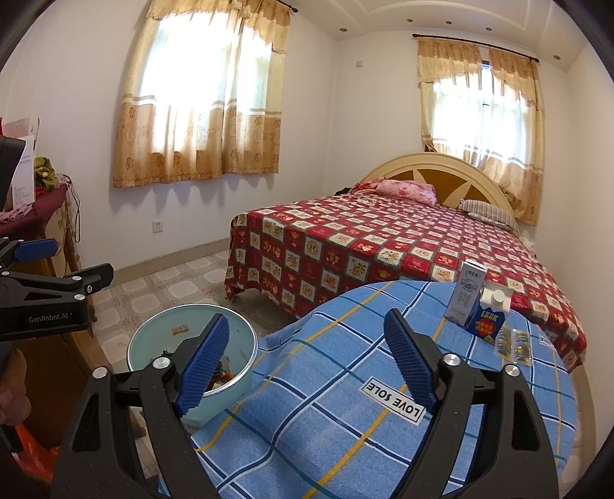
Operator: Can you tell if the surface at [387, 151] is closer to the camera than the surface at [441, 208]? (yes/no)
Robot: No.
Operator: Tell me how far into the scene the surface at [324, 411] sits, measured from the camera. Report lengths in m.
Robot: 0.23 m.
Operator: Depth-wise, which is further back, the surface at [370, 417] or the surface at [286, 120]?
Robot: The surface at [286, 120].
Operator: Range to the surface at [311, 132] (m)?
Robot: 2.54 m.
Operator: how far the surface at [441, 208] from the surface at [311, 132]
Report lengths in m.
Robot: 1.69 m.
Operator: Estimate how far from the lens the surface at [295, 145] is. Report lengths in m.
Robot: 2.42 m.
Operator: In the actual world, the surface at [324, 411] is how far from the surface at [387, 151] (m)?
Robot: 2.78 m.
